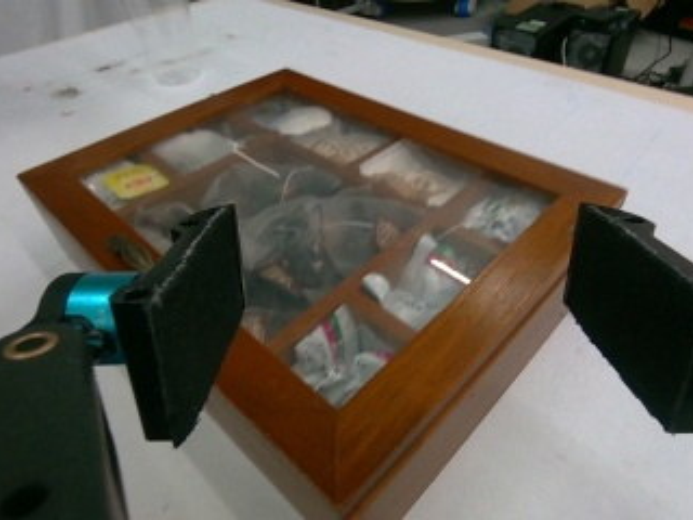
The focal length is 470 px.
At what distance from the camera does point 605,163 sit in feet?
1.147

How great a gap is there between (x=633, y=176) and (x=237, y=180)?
28.1 centimetres

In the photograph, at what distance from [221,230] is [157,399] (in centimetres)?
3.7

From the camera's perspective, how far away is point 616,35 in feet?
4.957

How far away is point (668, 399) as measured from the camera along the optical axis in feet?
0.249

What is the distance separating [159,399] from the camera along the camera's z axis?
0.244ft

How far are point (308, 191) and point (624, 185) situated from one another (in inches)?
9.18

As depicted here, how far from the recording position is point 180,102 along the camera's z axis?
469 mm

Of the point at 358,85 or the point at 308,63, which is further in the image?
the point at 308,63

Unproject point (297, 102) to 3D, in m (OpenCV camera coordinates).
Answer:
(-0.033, -0.109, 0.328)

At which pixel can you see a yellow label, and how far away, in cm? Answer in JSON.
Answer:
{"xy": [135, 180], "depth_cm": 27.1}

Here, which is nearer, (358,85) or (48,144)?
(48,144)

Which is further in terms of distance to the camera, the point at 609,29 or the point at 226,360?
the point at 609,29

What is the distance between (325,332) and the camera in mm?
186

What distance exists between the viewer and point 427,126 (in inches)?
11.14

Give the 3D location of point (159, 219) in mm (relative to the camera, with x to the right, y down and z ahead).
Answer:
(-96, -21, 247)

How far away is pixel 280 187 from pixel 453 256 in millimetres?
105

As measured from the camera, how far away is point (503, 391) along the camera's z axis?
0.213 meters
